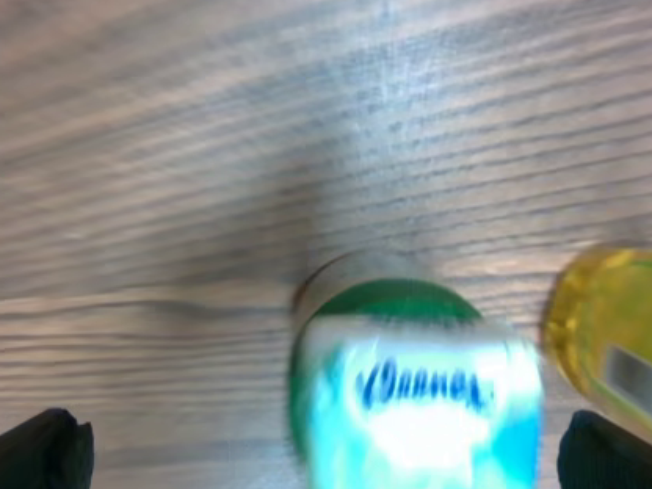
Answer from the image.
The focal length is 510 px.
The camera sees the point at (320, 190) at a depth of 21.1 cm.
The distance from the camera to the point at (483, 55) comes out to 20.6 cm.
For the point at (524, 470) versus the point at (113, 36), the deeper object is the point at (113, 36).
The segment joining the point at (297, 301) and the point at (282, 22) has a length of 11.3 cm.
Between the point at (7, 450) and the point at (282, 22), the object deeper in the scene is the point at (282, 22).
The point at (297, 301) lies at roughly 21.7 cm from the camera.
